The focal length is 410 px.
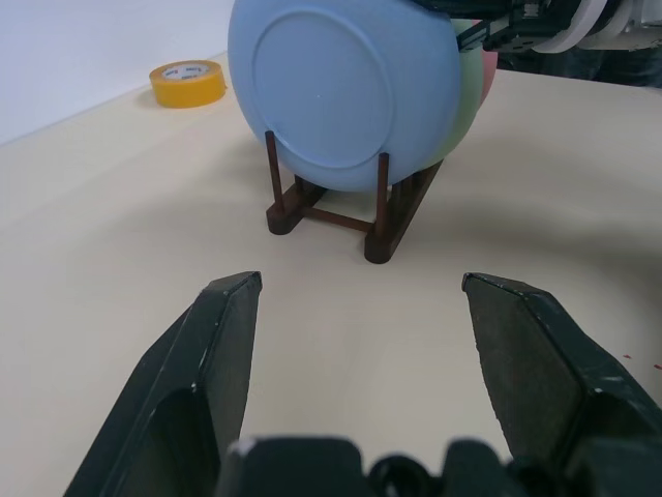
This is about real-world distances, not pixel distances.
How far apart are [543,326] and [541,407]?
0.045ft

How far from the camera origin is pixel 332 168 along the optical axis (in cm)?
29.5

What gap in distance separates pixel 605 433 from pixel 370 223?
27.9 centimetres

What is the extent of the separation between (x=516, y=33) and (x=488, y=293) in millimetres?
190

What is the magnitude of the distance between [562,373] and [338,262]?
9.99 inches

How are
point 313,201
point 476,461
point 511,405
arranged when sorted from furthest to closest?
point 313,201
point 511,405
point 476,461

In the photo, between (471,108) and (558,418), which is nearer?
(558,418)

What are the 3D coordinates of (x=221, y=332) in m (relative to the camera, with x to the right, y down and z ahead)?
(-0.019, 0.014, 0.069)

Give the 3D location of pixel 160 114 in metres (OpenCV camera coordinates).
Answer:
(-0.230, -0.183, 0.546)

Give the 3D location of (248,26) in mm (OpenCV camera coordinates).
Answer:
(-53, -142, 256)

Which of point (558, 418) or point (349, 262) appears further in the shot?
point (349, 262)

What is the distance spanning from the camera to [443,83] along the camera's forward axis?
0.24 metres

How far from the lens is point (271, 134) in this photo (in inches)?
11.33

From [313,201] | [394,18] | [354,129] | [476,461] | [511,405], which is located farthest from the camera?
[313,201]

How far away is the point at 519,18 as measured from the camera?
0.705 ft

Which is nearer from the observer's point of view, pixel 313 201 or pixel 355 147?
pixel 355 147

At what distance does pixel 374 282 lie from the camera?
300 mm

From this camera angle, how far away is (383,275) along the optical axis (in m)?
0.30

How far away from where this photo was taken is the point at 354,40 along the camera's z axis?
9.23 inches

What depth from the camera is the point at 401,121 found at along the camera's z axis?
257 mm

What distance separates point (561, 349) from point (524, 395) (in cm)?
1.3

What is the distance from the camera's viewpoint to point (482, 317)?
0.10 meters

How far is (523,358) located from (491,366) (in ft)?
0.05
